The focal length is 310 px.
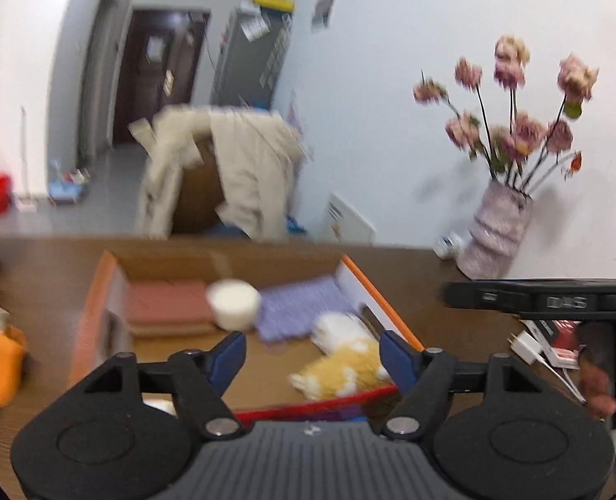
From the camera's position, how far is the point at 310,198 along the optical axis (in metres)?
1.808

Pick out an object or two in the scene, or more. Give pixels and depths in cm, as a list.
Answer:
- white charger [528,349]: 41.1 cm
- small white bottle [448,245]: 71.3 cm
- purple knitted cloth [299,312]: 38.3 cm
- open cardboard box [373,293]: 38.1 cm
- white roll [234,303]: 34.7 cm

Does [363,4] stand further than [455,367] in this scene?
Yes

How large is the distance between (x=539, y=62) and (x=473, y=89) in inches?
10.37

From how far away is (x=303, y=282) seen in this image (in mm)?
439

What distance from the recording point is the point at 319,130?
171.3 centimetres

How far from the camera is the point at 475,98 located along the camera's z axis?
2.408 feet

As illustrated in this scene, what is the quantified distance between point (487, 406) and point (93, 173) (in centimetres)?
366.4

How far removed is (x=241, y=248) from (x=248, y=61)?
8.398 ft

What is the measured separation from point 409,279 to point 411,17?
1.093 meters

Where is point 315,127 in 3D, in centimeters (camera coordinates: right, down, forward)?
(4.4, -74.9, 177.6)

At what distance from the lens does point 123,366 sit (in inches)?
3.11

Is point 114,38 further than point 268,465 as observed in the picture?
Yes

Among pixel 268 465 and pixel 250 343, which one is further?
pixel 250 343

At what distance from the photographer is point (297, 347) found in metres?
0.358

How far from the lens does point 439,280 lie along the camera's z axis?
61.7cm

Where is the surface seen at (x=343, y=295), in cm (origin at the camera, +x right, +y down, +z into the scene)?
(5.1, 6.4, 43.5)

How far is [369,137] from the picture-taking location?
126.2 centimetres
